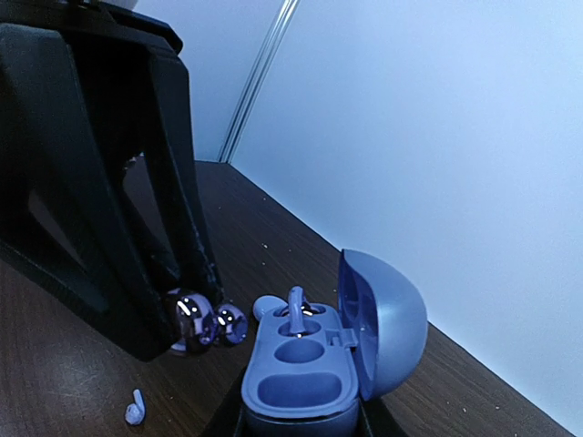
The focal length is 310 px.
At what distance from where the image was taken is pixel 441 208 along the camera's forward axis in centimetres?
53.3

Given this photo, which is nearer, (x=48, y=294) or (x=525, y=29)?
(x=48, y=294)

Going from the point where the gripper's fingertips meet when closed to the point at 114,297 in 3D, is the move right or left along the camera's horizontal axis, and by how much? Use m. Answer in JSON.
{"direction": "left", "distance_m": 0.042}

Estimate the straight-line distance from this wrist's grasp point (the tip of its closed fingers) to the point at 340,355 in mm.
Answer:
29

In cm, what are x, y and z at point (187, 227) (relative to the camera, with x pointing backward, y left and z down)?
(-7.9, 2.9, 0.3)

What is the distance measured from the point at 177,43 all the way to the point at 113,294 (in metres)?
0.100

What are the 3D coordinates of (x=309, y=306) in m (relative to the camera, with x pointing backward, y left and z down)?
(-0.099, -0.004, 0.029)

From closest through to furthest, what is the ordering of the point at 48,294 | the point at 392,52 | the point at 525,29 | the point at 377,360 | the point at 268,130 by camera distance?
the point at 377,360 < the point at 48,294 < the point at 525,29 < the point at 392,52 < the point at 268,130

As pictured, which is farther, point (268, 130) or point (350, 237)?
point (268, 130)

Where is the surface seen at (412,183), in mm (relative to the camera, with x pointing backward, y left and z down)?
(-566, -224, -64)

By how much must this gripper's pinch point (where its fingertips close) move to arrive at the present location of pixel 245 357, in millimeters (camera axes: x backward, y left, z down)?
(-205, 54, 92)

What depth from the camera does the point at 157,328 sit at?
0.062 metres

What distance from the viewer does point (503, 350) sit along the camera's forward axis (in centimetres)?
45.1

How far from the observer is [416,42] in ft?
1.767

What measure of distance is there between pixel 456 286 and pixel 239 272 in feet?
1.292

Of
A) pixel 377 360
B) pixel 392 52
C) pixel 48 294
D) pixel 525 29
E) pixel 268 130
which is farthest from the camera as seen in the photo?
pixel 268 130

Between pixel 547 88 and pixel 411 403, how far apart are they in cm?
56.1

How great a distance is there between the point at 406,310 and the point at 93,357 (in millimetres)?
268

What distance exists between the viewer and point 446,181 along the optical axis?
52.5 centimetres

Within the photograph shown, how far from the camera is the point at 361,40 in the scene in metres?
0.614

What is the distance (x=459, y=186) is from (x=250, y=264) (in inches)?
15.49

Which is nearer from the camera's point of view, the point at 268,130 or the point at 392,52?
the point at 392,52

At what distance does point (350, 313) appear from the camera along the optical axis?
8.8 centimetres

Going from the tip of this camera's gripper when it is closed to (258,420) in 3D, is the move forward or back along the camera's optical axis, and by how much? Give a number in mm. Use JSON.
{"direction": "back", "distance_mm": 34}

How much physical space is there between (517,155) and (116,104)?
581mm

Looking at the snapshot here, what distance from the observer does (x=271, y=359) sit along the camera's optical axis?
74 millimetres

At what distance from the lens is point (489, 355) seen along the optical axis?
1.527 ft
